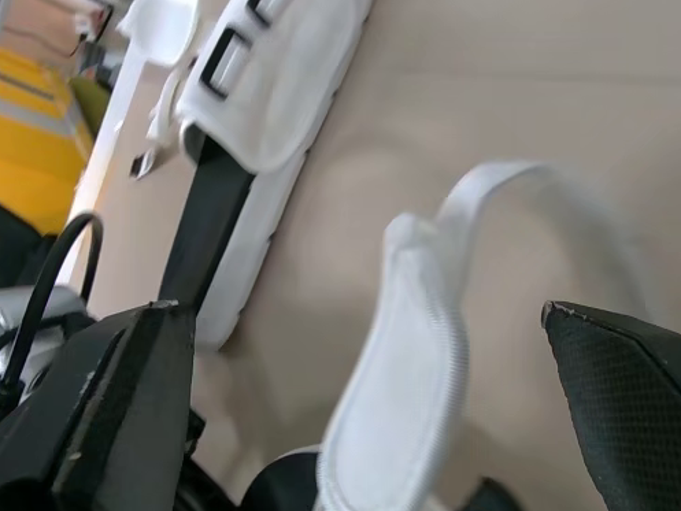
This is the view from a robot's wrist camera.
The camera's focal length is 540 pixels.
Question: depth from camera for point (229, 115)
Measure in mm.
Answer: Roughly 263 mm from the viewpoint.

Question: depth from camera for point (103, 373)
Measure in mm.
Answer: Looks like 66 mm.

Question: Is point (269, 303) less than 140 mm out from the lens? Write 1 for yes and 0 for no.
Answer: 0

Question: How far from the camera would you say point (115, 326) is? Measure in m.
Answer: 0.077 m.

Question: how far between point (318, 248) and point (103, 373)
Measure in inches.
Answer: ~8.4 in

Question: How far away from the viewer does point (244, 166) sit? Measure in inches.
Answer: 10.8 in or so.

